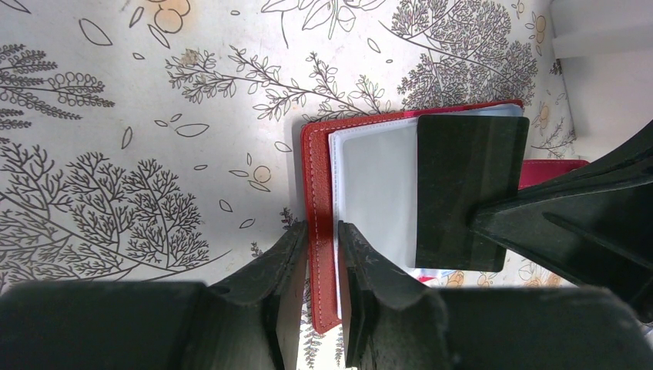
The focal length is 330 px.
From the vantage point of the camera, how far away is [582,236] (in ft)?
0.517

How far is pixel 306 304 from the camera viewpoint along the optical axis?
164 mm

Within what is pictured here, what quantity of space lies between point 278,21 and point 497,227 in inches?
5.57

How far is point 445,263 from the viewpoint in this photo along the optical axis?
18.9 cm

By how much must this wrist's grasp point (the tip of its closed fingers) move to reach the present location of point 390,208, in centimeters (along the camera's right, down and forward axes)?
(3.5, -0.8, 2.2)

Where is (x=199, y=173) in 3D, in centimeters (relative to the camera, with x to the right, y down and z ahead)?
(-4.8, -0.6, 12.4)

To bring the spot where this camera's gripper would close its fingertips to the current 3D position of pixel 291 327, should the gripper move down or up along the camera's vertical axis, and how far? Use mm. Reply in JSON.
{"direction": "down", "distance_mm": 21}

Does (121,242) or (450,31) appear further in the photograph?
(450,31)

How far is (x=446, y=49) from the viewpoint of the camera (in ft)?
0.566

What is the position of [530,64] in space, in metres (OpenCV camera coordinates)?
(0.131, -0.080, 0.212)

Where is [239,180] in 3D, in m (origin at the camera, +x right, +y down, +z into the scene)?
(-0.036, -0.003, 0.132)

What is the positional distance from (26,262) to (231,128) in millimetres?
78

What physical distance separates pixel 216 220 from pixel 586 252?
176 millimetres

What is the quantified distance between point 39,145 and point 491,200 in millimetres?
190

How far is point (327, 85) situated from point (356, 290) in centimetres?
9.4

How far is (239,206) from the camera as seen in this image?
0.442ft

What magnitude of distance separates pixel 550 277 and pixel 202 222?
318 mm

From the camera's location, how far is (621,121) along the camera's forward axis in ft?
0.752

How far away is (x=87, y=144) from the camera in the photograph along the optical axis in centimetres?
10.4

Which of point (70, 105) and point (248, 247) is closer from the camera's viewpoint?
point (70, 105)

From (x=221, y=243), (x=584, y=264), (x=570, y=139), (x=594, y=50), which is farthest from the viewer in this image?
(x=570, y=139)

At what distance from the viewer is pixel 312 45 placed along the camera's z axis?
135 millimetres

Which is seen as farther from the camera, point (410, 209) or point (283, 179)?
point (410, 209)

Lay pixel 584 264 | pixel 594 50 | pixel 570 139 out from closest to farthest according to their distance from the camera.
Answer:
pixel 584 264
pixel 594 50
pixel 570 139

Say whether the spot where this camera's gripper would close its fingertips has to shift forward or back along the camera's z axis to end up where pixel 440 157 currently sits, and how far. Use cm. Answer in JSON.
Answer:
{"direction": "forward", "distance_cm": 2.2}

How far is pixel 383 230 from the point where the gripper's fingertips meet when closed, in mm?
39

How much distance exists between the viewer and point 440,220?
182mm
